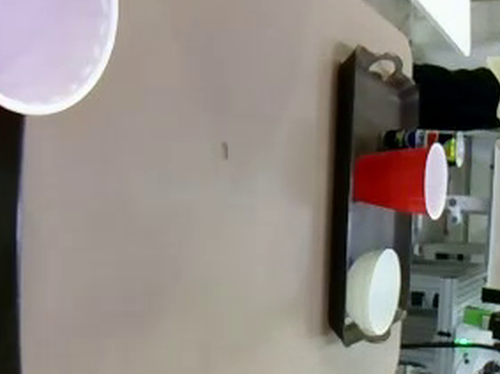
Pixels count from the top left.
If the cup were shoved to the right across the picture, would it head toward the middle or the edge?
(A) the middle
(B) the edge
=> B
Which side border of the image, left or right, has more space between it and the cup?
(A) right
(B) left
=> B
